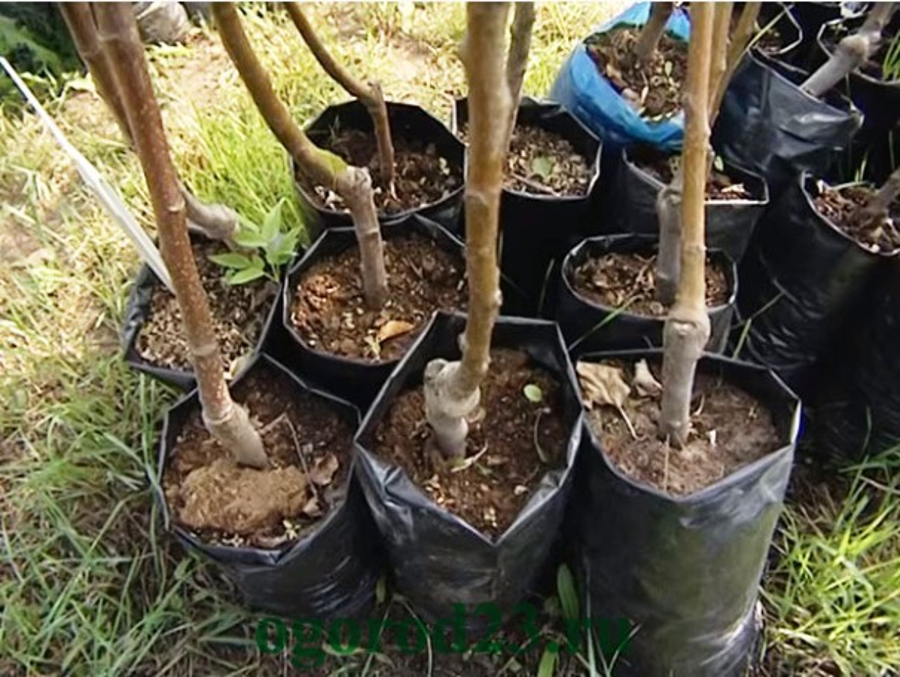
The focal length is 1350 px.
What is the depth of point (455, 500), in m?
1.205
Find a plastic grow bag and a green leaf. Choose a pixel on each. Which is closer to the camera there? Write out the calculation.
Plastic grow bag: pixel (444, 536), depth ≈ 117.3 cm
Green leaf: pixel (567, 592), depth ≈ 131.6 cm
Depths: 117.3 < 131.6
Answer: plastic grow bag
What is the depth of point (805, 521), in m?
1.419
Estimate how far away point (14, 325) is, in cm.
160.4
